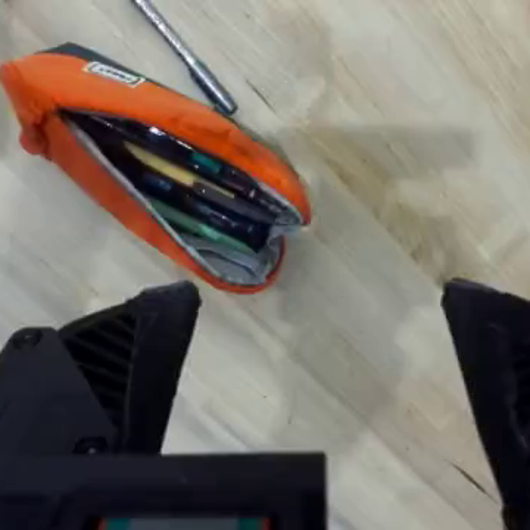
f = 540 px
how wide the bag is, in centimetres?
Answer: 9.4 centimeters
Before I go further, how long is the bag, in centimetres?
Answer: 22.1 centimeters
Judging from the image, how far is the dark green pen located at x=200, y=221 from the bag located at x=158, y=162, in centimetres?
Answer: 5.3 centimeters
